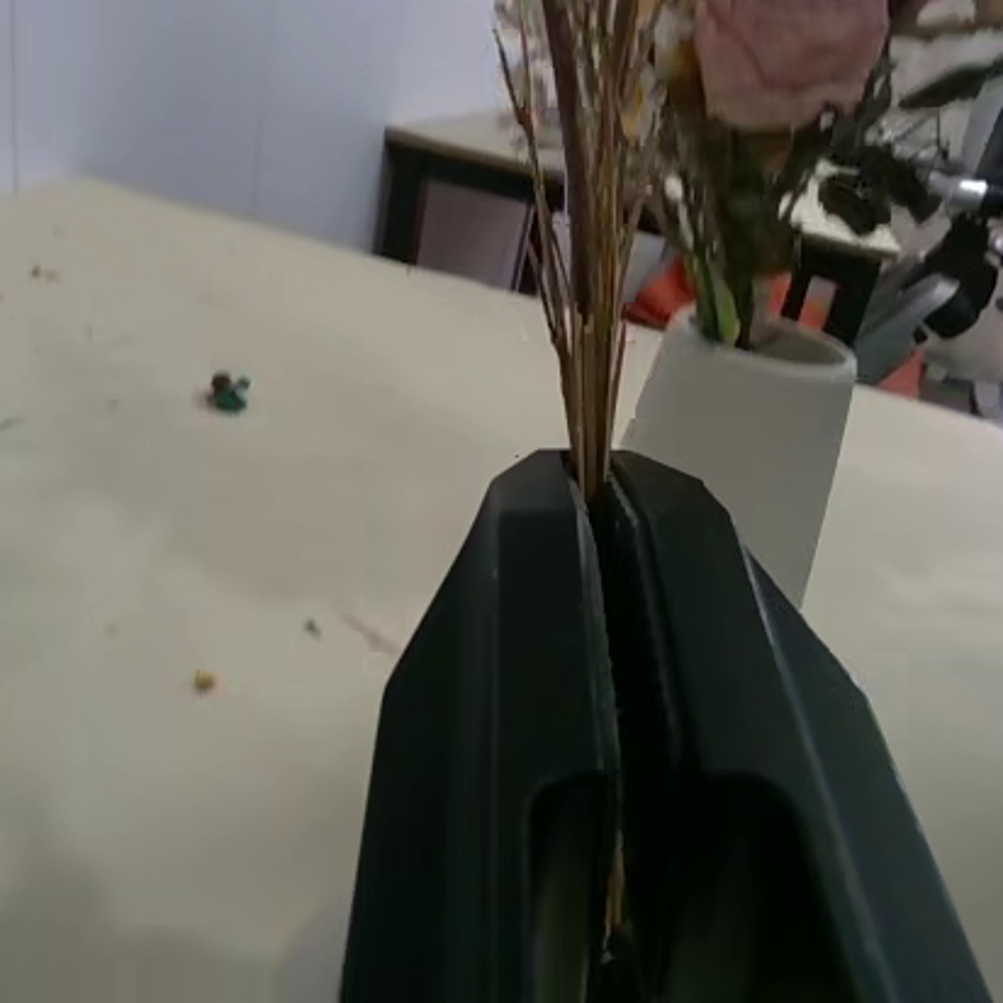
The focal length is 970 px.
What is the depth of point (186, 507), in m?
0.405
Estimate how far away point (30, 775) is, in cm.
26.9
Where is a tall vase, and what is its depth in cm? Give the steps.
Location: (787, 432)
Edges: (630, 423), (834, 474)
Span in the image = √((834 - 630)² + (474 - 423)²) = 210 px
Real span ≈ 6.2 cm
Distance = focal length · real span / span in the image = 970 · 6.2 / 210 = 28.6 cm
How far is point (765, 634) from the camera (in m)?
0.068
